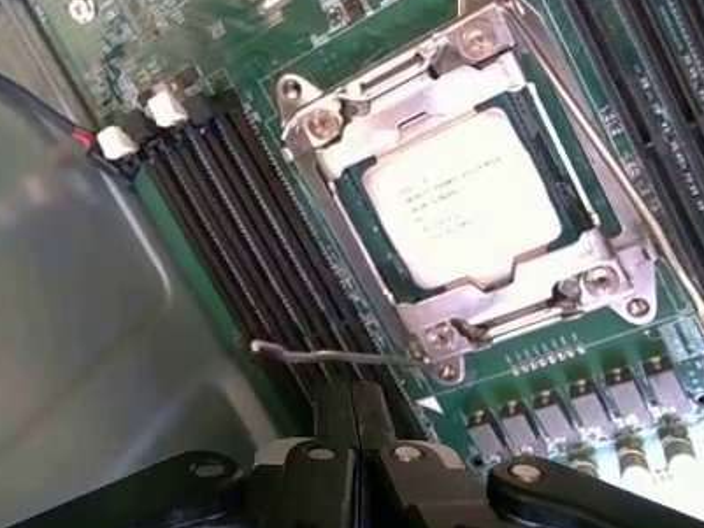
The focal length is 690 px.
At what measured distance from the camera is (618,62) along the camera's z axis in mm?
169

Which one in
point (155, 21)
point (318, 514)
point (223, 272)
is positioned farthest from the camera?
point (223, 272)

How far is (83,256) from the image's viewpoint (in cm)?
19.0

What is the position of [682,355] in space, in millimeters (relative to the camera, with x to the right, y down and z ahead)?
(89, 24, 195)

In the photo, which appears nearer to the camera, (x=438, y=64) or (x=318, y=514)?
(x=318, y=514)

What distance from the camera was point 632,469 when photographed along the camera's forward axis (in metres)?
0.204

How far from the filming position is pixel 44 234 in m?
0.180

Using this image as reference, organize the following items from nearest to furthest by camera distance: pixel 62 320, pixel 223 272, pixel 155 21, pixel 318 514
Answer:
pixel 318 514 < pixel 62 320 < pixel 155 21 < pixel 223 272

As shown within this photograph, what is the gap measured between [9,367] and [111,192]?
72 mm

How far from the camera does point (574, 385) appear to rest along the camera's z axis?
0.205 metres

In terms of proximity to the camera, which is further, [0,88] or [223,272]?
[223,272]

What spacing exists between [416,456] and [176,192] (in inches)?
4.92

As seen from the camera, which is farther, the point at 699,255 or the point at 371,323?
the point at 371,323

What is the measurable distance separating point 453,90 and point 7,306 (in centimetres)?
12.3

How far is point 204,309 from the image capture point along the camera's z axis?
0.226 meters

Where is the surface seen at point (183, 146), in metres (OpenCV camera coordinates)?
(-0.050, -0.035, 0.201)

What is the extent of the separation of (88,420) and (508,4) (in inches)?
5.80

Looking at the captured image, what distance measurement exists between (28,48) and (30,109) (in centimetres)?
2.4

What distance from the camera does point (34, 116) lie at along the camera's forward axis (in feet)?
0.629

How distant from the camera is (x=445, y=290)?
0.197m

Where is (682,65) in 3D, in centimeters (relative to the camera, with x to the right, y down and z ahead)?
(7.7, -4.7, 16.5)

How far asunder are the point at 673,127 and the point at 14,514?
175mm

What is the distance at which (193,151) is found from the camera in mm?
204
